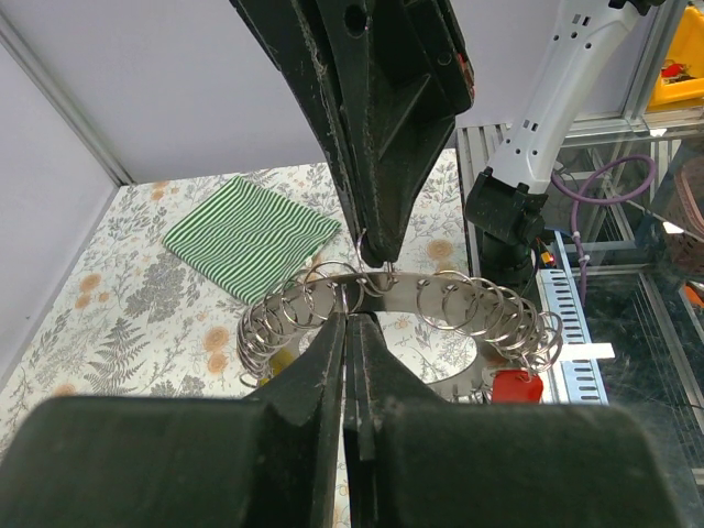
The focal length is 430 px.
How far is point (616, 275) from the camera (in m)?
0.564
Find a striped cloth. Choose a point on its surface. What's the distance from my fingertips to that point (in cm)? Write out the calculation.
Where the fingertips would meet: at (343, 323), depth ≈ 14.9 cm
Striped cloth: at (248, 237), depth ≈ 72.7 cm
Forward = object depth - fingertip depth = 72.7 - 14.9 = 57.8 cm
Right of the fingertips ≈ -17.7 cm
Down from the fingertips ≈ -7.4 cm
Straight-line distance = √(forward² + right² + down²) = √(57.8² + (-17.7)² + (-7.4)²) = 60.9 cm
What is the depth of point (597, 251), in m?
0.592
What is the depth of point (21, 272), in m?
0.718
